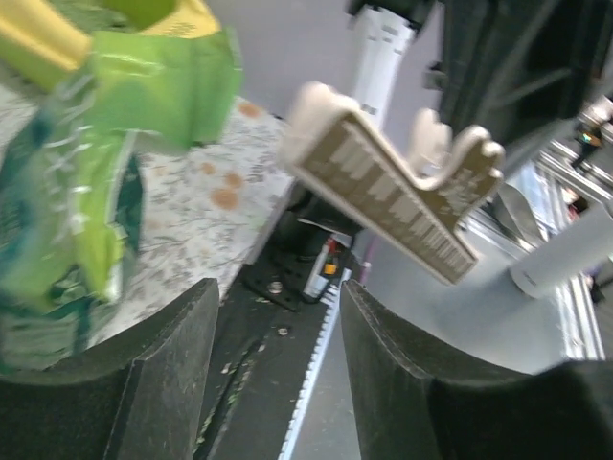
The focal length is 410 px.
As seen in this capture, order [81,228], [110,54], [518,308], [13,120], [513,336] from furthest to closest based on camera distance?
[518,308] → [513,336] → [13,120] → [110,54] → [81,228]

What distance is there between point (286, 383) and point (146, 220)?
0.242 meters

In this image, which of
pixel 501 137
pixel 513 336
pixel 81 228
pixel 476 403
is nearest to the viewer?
pixel 476 403

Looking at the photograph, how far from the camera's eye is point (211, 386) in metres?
0.388

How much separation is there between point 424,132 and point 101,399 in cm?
11.6

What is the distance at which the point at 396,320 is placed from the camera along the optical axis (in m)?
0.104

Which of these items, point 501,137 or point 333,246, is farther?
point 333,246

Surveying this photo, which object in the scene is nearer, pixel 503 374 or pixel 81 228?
pixel 503 374

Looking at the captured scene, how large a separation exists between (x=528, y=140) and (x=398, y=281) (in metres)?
0.419

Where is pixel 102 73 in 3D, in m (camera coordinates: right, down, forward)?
(-0.149, -0.114, 0.292)

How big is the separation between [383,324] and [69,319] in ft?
0.853

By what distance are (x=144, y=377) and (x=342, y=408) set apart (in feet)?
1.300

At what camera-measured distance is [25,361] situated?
0.973ft

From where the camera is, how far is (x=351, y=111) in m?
0.085

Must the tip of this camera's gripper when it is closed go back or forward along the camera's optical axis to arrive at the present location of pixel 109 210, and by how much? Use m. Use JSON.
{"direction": "forward", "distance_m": 0.097}

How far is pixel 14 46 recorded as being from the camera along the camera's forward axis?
18.21 inches

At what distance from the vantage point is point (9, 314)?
25.5cm

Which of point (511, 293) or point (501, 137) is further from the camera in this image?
point (511, 293)

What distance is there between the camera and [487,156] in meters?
0.130

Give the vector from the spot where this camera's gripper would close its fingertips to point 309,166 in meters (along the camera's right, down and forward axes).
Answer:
(0.010, -0.034, -0.060)

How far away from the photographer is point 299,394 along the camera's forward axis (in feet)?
1.377

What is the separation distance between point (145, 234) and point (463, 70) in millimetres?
390

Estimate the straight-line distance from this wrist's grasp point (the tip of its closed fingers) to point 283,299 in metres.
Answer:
0.336

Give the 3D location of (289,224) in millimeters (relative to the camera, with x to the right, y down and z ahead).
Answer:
(-21, -6, 503)

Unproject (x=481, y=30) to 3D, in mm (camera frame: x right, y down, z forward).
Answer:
(67, -76, 161)

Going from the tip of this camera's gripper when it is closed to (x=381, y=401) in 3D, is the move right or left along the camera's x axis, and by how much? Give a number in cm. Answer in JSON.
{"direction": "right", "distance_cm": 2.8}

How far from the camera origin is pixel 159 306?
41.5cm
